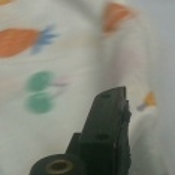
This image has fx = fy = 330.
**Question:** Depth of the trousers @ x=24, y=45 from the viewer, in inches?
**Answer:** About 8.5 inches from the camera.

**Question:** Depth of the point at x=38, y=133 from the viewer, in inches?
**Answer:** About 6.8 inches from the camera.

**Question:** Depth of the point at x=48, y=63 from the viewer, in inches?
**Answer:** About 8.1 inches from the camera.

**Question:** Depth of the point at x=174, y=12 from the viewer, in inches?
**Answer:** About 9.1 inches from the camera.

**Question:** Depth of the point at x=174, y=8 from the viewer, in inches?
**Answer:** About 9.2 inches from the camera.

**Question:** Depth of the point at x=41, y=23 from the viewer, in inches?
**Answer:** About 9.1 inches from the camera.

